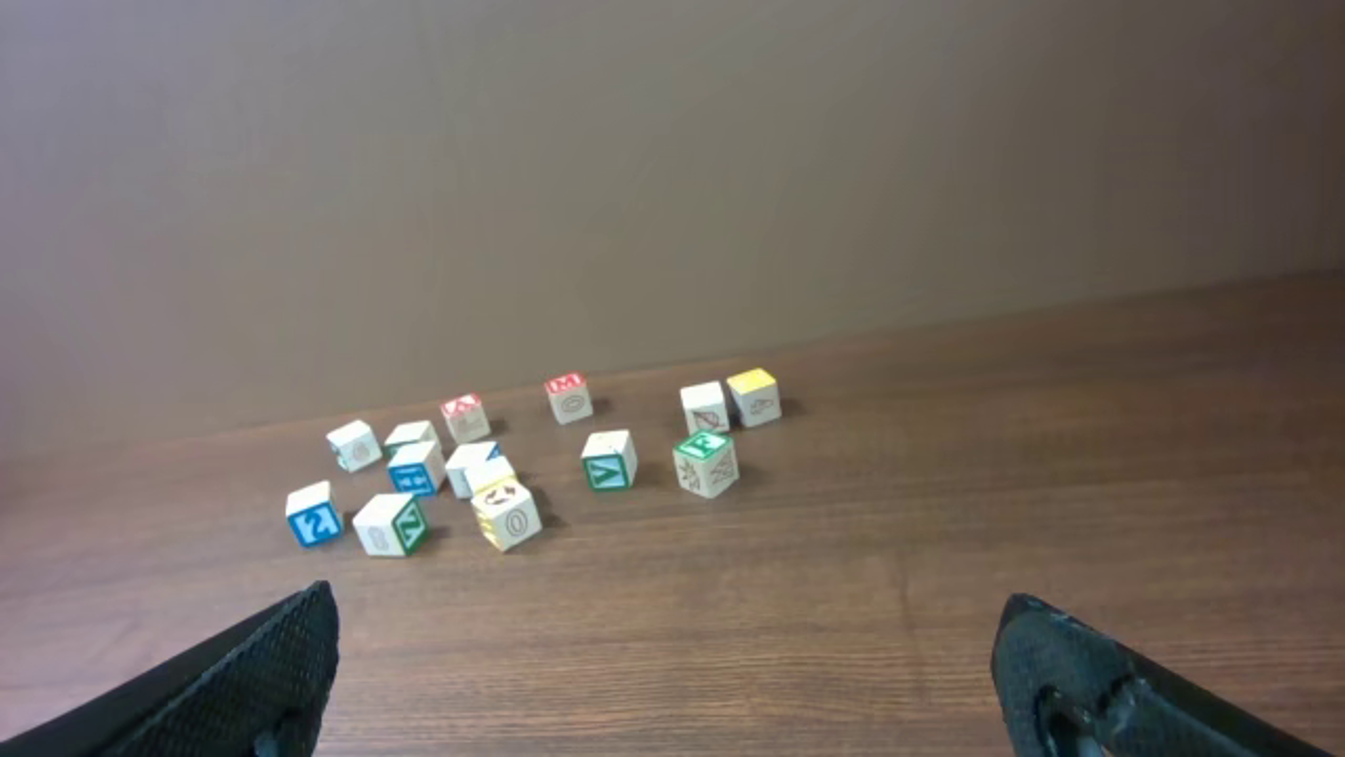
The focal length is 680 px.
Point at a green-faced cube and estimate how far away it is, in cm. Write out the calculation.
Position in the image: (702, 455)
Edges: (707, 432), (707, 497)
Span in pixels = 497 - 432 = 65 px
Real span ≈ 4.2 cm
Distance = focal length × real span / span in pixels = 680 × 4.2 / 65 = 43.9 cm
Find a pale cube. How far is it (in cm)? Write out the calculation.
Position in the image: (389, 522)
Edges: (356, 525), (427, 525)
Span in pixels = 427 - 356 = 71 px
Real span ≈ 4.4 cm
Distance = focal length × real span / span in pixels = 680 × 4.4 / 71 = 42.1 cm
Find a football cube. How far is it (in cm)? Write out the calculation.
Position in the image: (309, 514)
Edges: (304, 489), (321, 541)
Span in pixels = √((321 - 304)² + (541 - 489)²) = 55 px
Real span ≈ 3.9 cm
Distance = focal length × real span / span in pixels = 680 × 3.9 / 55 = 48.2 cm
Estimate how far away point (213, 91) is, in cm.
56.2
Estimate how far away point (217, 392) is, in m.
0.70
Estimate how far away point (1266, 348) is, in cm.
46.6
